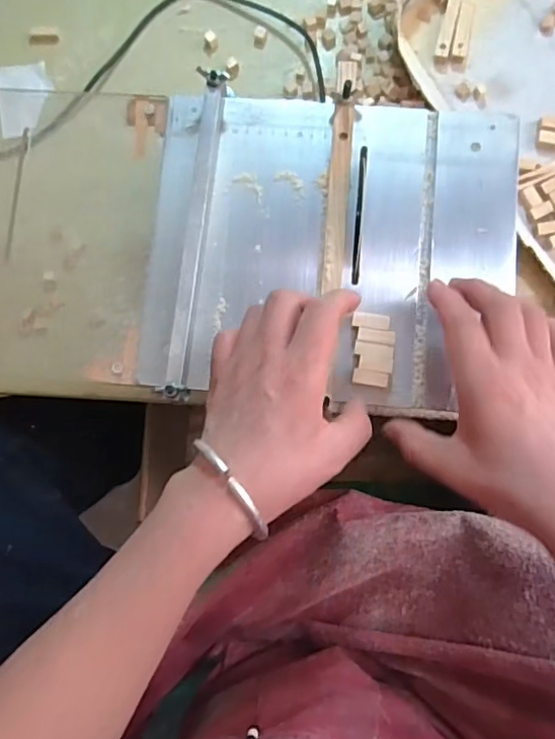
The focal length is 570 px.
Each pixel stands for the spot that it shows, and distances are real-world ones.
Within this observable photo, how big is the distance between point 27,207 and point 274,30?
0.281 m

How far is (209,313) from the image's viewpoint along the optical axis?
414 millimetres

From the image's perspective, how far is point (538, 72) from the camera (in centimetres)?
50.7

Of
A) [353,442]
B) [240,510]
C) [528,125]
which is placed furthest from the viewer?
[528,125]

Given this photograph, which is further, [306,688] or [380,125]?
[380,125]

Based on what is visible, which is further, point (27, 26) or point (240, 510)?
point (27, 26)

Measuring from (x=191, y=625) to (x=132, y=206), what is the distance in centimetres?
31.9

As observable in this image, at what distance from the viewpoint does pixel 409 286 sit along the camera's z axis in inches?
16.13

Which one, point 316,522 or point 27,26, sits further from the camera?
point 27,26

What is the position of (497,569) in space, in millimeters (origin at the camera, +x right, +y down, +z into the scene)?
(158, 144, 407)

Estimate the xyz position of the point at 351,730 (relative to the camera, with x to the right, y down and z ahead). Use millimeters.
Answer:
(47, 227, 356)

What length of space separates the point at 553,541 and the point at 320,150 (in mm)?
306

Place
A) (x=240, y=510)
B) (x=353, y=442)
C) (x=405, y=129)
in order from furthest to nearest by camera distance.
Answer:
(x=405, y=129), (x=353, y=442), (x=240, y=510)

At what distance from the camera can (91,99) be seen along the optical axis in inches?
20.62

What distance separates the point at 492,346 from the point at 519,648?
0.220m

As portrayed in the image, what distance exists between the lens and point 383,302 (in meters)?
0.410

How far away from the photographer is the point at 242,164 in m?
0.427

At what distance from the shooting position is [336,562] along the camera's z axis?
0.433 meters

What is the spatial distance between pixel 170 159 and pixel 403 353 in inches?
8.97

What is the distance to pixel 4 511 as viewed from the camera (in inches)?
17.55

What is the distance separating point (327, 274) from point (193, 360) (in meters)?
0.115

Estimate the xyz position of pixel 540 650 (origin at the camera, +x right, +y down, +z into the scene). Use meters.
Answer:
(0.180, 0.193, 0.389)

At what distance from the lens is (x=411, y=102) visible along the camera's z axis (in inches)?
20.01
